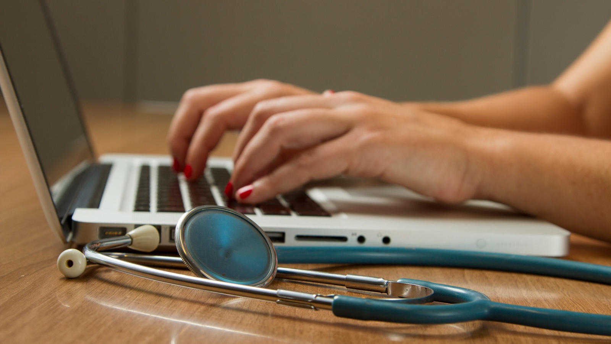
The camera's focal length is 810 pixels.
Please tell me the depth of the stethoscope metal tubing near (307, 276) as seen from the camera. Measure in cm. Leave out the unit.
Answer: 30.9
Depth estimate for the laptop keyboard near (207, 195), please. Measure in cm. Leave out the unit.
Answer: 42.8
